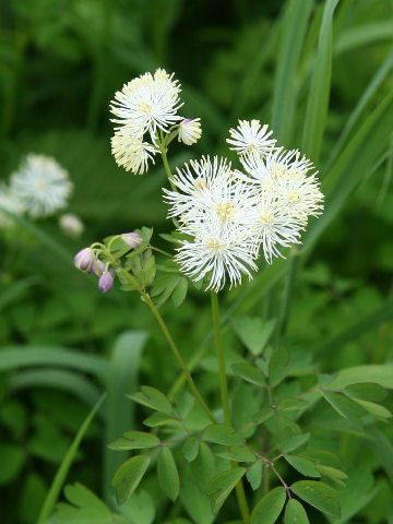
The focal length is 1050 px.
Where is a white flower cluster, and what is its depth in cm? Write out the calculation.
Location: (242, 207)
Endpoints: (181, 269), (297, 151)
Apparent span = √((297 - 181)² + (269 - 151)²) = 165 px
Actual span ≈ 5.4 cm
Depth = focal length × actual span / apparent span = 1050 × 5.4 / 165 = 34.4 cm
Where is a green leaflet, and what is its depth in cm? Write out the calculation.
Location: (168, 473)
Endpoints: (164, 447), (173, 500)
Apparent span = √((173 - 164)² + (500 - 447)²) = 54 px
Actual span ≈ 1.9 cm
Depth = focal length × actual span / apparent span = 1050 × 1.9 / 54 = 36.9 cm
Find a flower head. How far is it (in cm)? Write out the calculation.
Location: (213, 223)
Endpoints: (202, 157), (223, 286)
Apparent span = √((223 - 202)² + (286 - 157)²) = 131 px
Actual span ≈ 4.3 cm
Depth = focal length × actual span / apparent span = 1050 × 4.3 / 131 = 34.5 cm
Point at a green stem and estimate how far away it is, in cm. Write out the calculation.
Location: (169, 342)
Endpoints: (124, 270), (214, 423)
Apparent span = √((214 - 124)² + (423 - 270)²) = 178 px
Actual span ≈ 6.0 cm
Depth = focal length × actual span / apparent span = 1050 × 6.0 / 178 = 35.4 cm
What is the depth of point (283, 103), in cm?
50.0
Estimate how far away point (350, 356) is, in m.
0.564
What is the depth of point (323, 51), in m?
0.442
